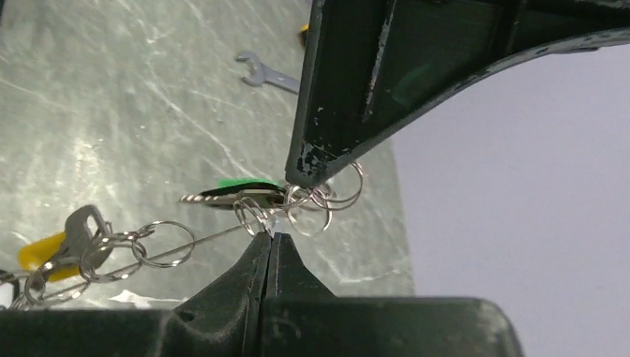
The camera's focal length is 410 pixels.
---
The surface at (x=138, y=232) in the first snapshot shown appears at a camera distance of 11.7 inches.
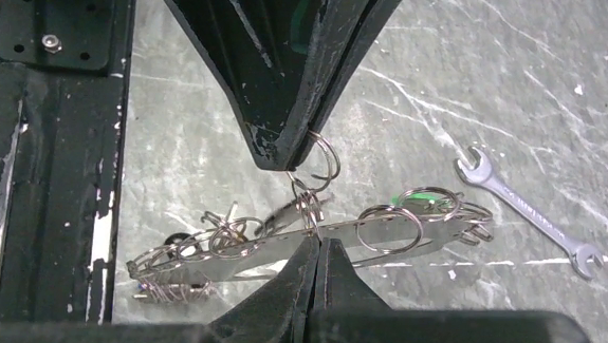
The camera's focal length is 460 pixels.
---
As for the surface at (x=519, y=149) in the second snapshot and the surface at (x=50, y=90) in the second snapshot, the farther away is the surface at (x=519, y=149) in the second snapshot.
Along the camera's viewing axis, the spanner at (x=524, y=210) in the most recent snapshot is 15.8 inches out.
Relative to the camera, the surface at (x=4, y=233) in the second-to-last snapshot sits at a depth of 9.6 inches.
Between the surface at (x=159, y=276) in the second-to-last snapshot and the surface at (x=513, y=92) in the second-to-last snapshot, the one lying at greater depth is the surface at (x=513, y=92) in the second-to-last snapshot.
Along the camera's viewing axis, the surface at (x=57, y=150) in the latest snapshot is 12.8 inches out.
